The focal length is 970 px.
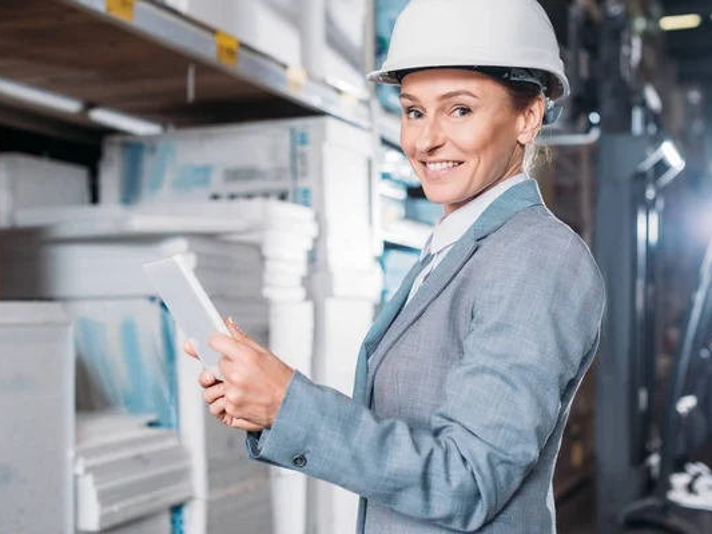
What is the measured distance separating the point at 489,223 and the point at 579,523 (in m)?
4.22

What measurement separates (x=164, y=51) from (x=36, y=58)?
31cm

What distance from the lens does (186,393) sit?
2.12 metres

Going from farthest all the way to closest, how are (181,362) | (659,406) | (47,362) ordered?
(659,406) > (181,362) > (47,362)

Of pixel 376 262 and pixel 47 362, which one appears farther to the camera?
pixel 376 262

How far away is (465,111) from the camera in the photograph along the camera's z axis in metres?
1.30

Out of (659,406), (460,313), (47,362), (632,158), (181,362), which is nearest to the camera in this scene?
(460,313)

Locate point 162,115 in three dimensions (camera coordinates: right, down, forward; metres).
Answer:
(-0.58, -0.46, 2.91)

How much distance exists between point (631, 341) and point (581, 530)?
174cm

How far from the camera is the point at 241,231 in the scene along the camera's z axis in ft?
7.56

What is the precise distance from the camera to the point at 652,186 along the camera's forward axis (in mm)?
3986

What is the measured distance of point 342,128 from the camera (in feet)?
8.98

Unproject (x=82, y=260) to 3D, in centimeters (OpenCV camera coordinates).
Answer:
(-62, -1, 219)

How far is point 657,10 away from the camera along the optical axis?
950 centimetres

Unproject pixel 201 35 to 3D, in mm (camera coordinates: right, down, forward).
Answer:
(-331, -495, 2068)

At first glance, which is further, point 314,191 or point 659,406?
point 659,406

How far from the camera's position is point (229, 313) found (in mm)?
2240

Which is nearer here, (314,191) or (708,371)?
(314,191)

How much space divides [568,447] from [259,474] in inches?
140

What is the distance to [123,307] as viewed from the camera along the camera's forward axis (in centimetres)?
216

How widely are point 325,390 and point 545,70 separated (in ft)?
1.74

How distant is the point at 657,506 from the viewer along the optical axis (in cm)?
369

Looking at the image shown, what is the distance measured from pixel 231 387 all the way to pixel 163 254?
3.40 ft
